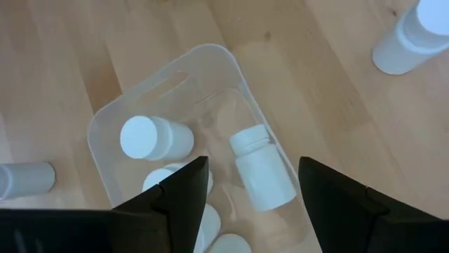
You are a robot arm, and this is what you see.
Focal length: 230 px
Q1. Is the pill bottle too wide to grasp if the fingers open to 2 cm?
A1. yes

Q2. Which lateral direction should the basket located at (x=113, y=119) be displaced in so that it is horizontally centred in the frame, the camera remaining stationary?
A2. right

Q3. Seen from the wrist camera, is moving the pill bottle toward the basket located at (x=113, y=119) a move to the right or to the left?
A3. left

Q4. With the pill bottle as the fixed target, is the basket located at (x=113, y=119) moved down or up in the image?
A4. down

